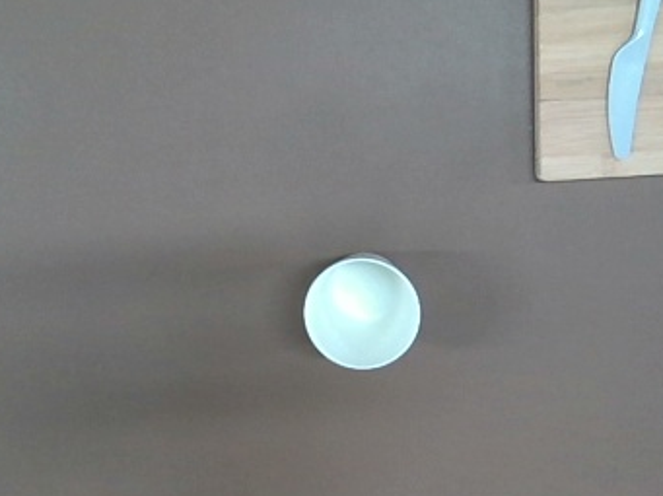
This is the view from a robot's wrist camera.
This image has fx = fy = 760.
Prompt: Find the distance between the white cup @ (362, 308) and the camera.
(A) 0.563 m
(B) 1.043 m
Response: (A) 0.563 m

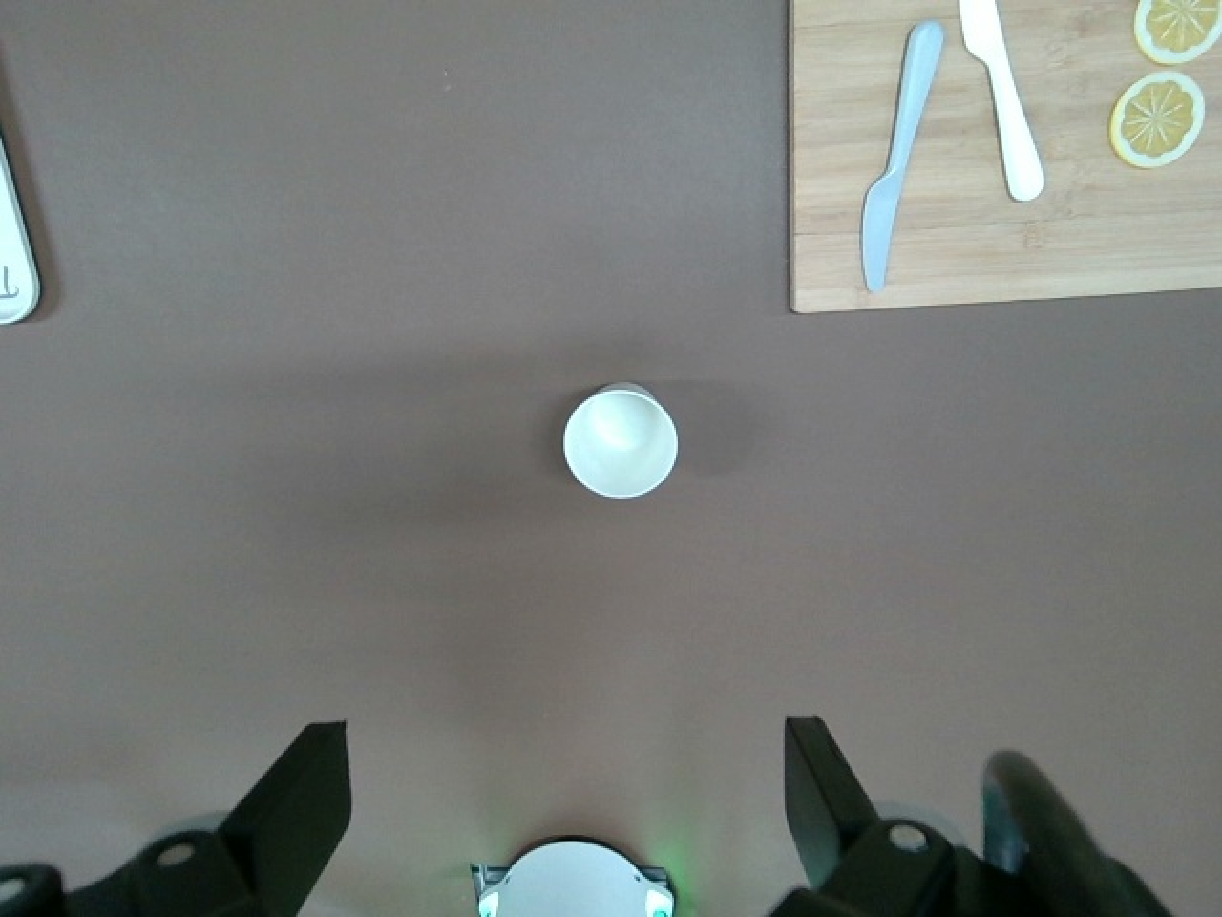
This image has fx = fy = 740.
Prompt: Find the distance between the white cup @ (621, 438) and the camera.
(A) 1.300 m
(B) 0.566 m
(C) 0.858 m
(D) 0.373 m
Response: (B) 0.566 m

